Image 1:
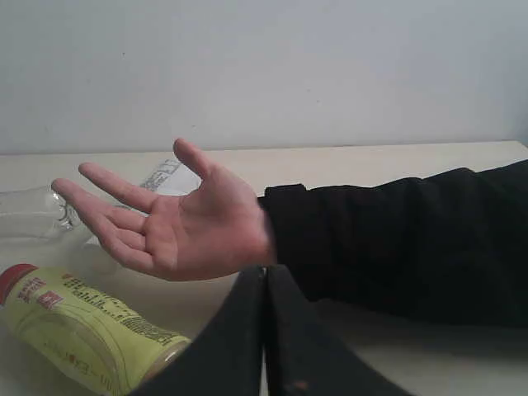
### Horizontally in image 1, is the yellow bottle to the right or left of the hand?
Left

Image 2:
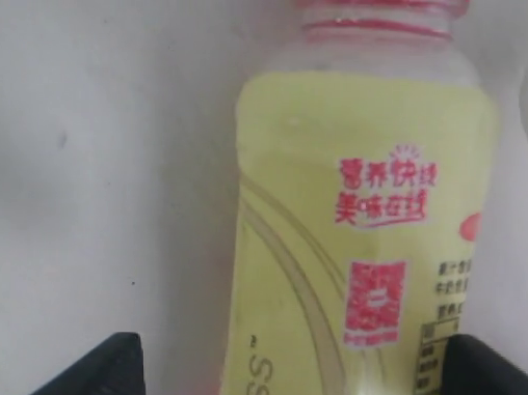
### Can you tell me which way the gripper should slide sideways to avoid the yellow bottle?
Left

